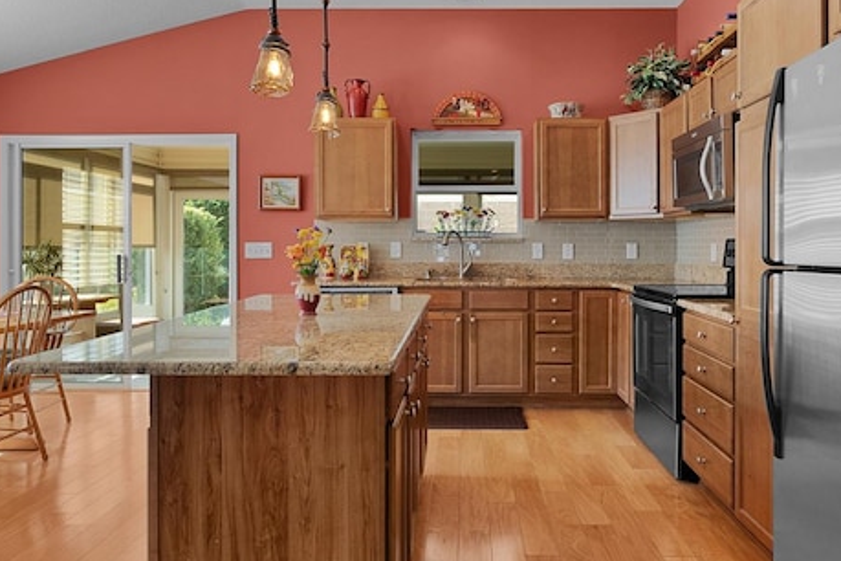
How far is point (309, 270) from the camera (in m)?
2.559
